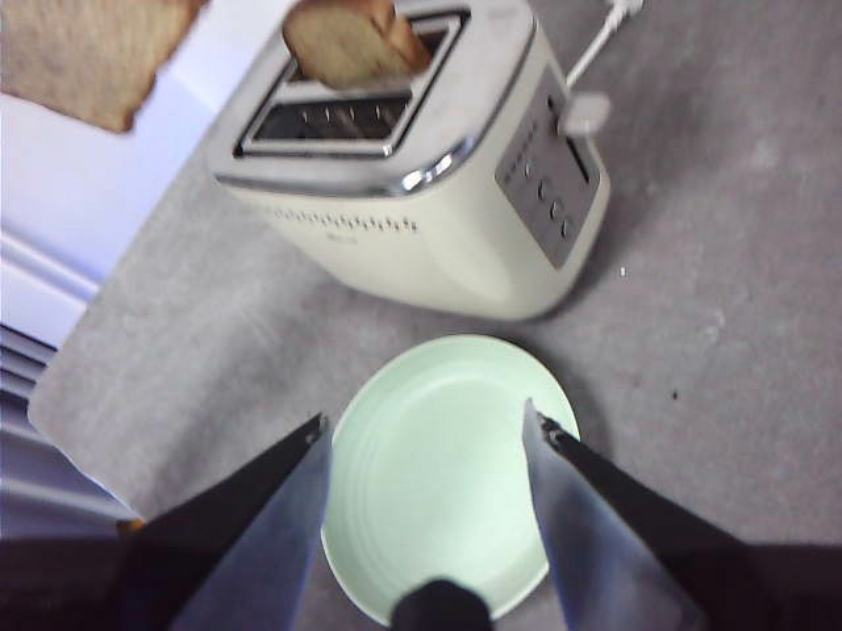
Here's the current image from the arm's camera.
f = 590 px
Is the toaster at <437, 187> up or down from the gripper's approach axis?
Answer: up
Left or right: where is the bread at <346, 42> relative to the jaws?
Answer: left
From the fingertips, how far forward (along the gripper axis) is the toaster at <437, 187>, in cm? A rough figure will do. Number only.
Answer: 21
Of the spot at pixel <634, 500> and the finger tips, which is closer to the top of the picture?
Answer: the finger tips
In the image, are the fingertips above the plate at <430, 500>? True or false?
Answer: true
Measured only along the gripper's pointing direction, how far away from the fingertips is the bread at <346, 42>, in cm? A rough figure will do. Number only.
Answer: 31
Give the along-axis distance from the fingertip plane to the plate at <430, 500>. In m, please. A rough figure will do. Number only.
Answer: 0.23
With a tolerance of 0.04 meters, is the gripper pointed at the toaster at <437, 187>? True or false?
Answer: true
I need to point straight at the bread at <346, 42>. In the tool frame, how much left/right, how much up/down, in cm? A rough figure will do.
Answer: left 5, up 10
